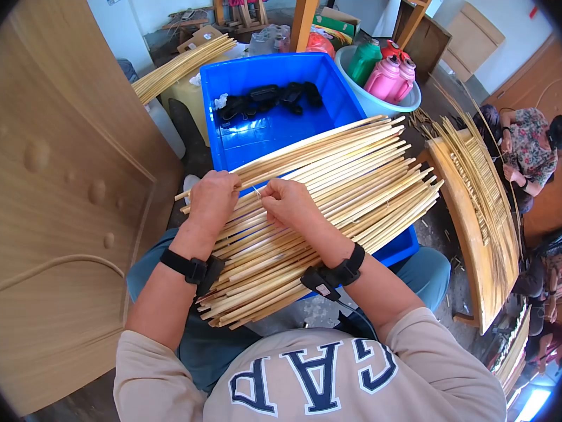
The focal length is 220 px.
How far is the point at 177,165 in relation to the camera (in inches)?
28.58

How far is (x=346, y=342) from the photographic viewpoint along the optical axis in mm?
246

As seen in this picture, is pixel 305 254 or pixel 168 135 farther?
pixel 168 135

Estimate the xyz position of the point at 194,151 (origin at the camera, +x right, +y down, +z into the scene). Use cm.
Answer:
(-36.0, -24.8, 82.3)

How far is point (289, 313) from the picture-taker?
29.00 inches

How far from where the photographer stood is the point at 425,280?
1.195 feet

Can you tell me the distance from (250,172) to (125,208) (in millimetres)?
357

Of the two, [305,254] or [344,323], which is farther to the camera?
[344,323]

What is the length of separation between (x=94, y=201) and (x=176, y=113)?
0.671 metres

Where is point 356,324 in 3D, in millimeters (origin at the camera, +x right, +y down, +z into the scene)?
(164, 242, 398)

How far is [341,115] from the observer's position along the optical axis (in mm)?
589

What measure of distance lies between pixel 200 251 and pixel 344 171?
1.062 feet

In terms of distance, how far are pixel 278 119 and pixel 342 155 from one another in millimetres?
292

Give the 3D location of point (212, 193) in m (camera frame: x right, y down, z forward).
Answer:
(-0.099, -0.025, 0.302)

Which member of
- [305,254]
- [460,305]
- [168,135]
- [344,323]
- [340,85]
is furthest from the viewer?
[460,305]

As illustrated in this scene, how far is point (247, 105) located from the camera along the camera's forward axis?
621mm

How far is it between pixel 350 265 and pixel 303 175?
0.656 ft

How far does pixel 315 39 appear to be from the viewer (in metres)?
0.721

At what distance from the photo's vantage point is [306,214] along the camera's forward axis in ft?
1.000

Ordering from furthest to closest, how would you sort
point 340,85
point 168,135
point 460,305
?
1. point 460,305
2. point 168,135
3. point 340,85

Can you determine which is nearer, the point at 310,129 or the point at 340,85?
the point at 340,85

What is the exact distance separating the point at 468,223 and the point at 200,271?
3.102 feet

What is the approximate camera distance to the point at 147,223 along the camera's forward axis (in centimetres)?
59.5
